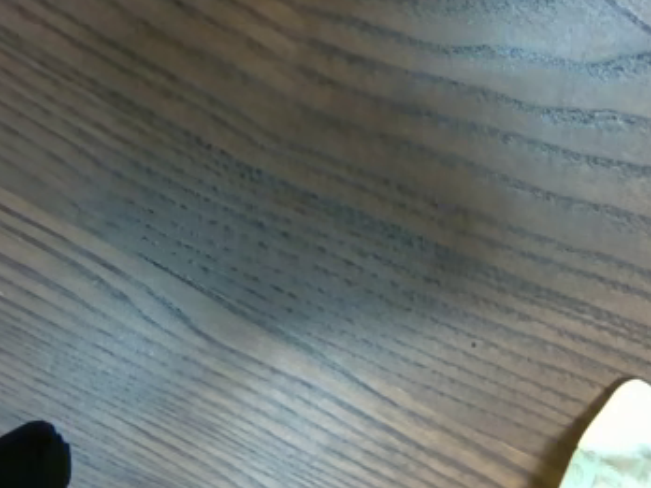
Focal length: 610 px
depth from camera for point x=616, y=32 roughly 145 mm
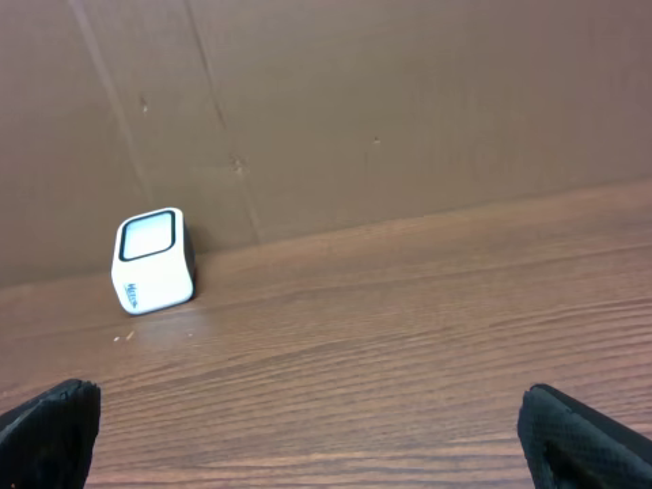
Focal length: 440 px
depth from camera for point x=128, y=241 roughly 550 mm
